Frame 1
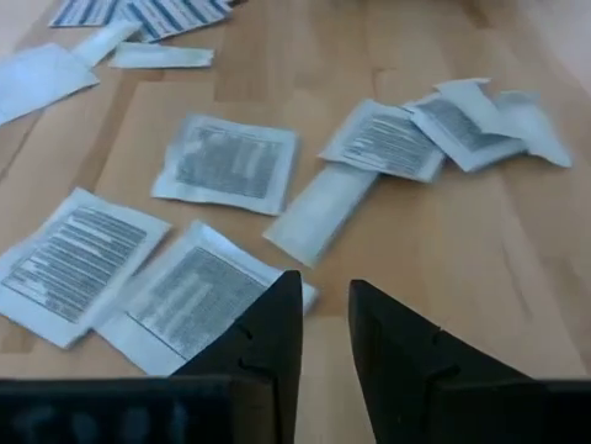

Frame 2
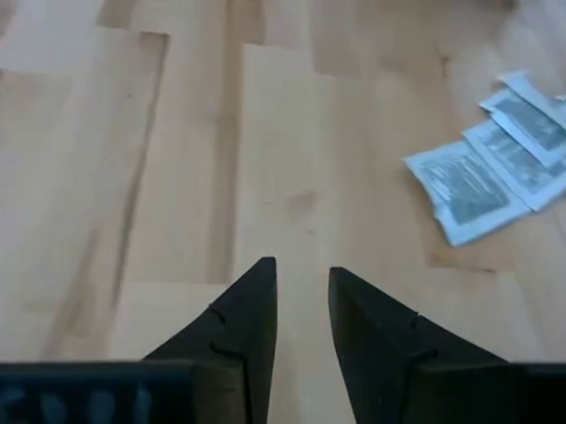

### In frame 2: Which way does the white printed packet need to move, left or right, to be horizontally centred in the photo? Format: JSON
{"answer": "left"}

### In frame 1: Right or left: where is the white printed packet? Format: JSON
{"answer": "left"}

